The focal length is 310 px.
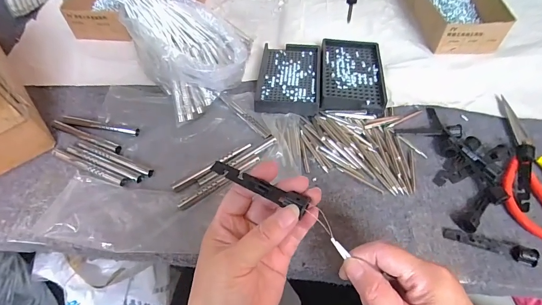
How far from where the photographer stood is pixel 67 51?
545 mm

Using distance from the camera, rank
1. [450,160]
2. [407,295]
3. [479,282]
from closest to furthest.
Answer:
[407,295], [479,282], [450,160]

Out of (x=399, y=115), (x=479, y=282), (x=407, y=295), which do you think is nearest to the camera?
(x=407, y=295)

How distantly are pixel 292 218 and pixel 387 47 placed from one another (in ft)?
1.390

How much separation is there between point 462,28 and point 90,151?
56.9 cm

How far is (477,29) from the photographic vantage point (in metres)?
0.488

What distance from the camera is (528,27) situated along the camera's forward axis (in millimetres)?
581

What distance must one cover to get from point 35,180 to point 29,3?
0.400m

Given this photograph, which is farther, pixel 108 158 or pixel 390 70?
pixel 390 70

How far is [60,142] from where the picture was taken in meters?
0.424

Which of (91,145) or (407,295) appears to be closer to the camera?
(407,295)

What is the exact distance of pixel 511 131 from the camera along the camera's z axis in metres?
0.426

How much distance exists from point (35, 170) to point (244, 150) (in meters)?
0.268

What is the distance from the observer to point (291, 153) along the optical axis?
40.2 cm

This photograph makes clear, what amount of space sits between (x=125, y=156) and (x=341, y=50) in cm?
36.1

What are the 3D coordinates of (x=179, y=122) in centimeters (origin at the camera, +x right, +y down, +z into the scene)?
(-12.7, -4.2, 43.6)

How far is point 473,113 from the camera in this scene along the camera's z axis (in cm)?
44.6

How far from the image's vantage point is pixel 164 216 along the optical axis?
1.175ft

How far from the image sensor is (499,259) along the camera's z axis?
328 millimetres

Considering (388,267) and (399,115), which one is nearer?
(388,267)

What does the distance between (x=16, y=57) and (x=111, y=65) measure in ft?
0.497

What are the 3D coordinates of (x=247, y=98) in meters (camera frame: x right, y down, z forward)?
(-0.035, -0.080, 0.461)

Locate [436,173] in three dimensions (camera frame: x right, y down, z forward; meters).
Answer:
(0.206, 0.027, 0.393)
